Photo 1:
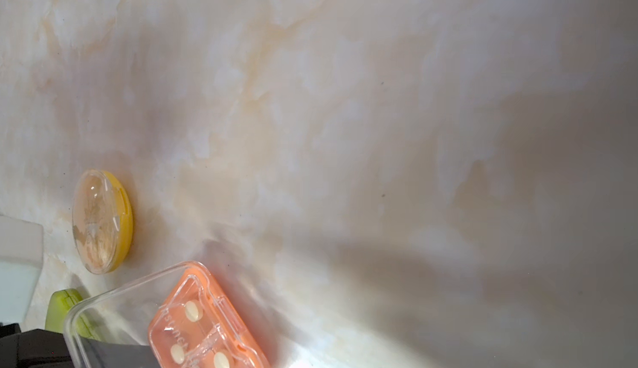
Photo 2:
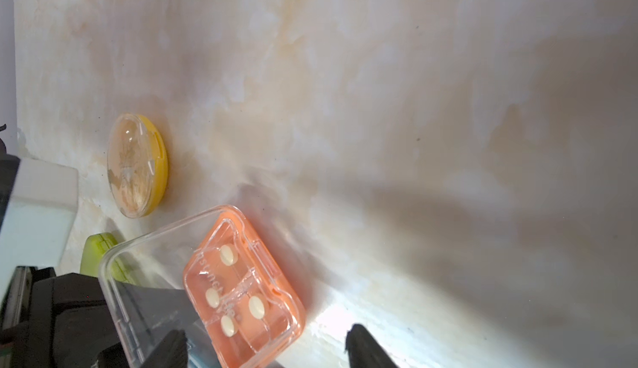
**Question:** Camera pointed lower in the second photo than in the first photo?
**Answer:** yes

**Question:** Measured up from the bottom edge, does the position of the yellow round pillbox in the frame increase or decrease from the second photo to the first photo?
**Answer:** decrease

